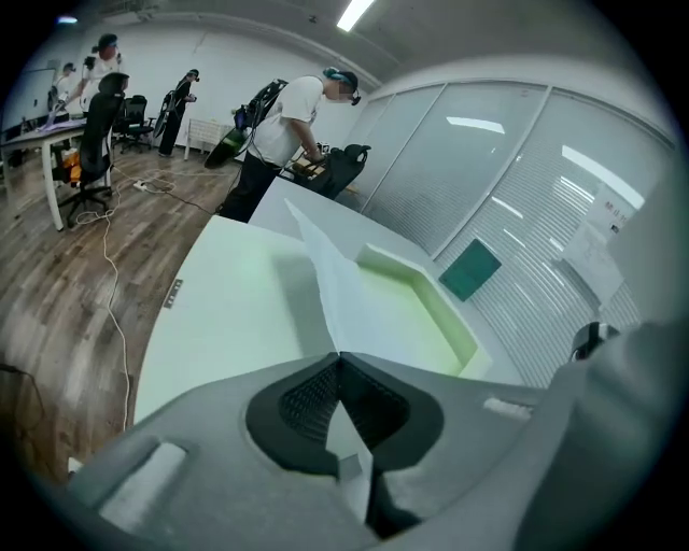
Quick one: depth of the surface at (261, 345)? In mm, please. 152 millimeters
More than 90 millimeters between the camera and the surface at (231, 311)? yes
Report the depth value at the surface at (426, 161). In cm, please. 116 centimeters
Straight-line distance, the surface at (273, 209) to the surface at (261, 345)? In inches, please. 14 inches
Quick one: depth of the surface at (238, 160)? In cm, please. 275 centimeters
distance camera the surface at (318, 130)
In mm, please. 2774 millimeters
